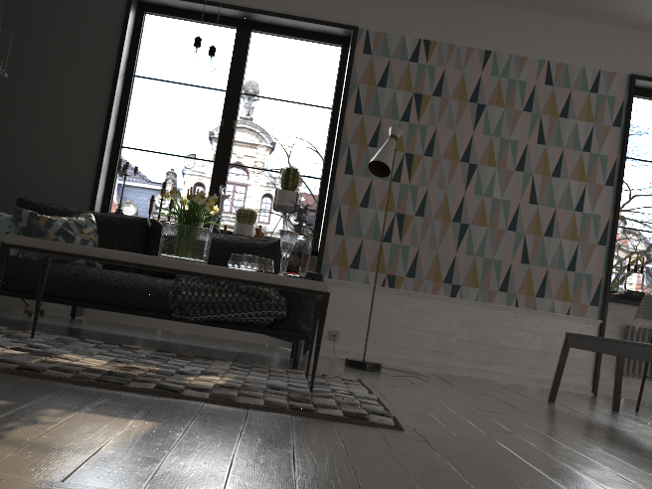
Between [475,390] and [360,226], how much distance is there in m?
1.81

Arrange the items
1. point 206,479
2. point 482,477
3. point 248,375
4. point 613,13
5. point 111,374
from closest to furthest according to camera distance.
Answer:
point 206,479, point 482,477, point 111,374, point 248,375, point 613,13

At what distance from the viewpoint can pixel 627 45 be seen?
7.13 meters

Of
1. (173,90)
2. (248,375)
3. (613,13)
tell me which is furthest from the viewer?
(173,90)

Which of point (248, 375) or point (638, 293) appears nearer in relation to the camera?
point (248, 375)

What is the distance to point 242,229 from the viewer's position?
22.8ft

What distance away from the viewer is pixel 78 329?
5.79m

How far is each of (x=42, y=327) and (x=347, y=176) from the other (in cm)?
262

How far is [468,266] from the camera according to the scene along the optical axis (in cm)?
697

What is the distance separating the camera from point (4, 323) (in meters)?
5.39

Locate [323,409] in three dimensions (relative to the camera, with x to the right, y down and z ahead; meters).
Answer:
(-0.01, 0.62, 3.31)

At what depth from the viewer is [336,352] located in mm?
6859

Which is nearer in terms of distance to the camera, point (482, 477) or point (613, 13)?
point (482, 477)

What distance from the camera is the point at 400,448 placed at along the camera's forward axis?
282 cm

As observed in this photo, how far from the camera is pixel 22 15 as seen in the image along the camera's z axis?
690 centimetres

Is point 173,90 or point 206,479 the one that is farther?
point 173,90

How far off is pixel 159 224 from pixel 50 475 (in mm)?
4071

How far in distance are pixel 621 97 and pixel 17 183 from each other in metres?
4.86

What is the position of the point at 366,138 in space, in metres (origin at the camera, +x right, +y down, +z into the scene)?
(0.32, -0.84, 6.98)

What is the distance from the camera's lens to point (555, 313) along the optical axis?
274 inches

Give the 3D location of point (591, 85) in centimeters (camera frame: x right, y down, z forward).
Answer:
(217, -130, 709)

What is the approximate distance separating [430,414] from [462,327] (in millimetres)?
3109

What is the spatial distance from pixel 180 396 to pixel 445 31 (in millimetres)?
4700
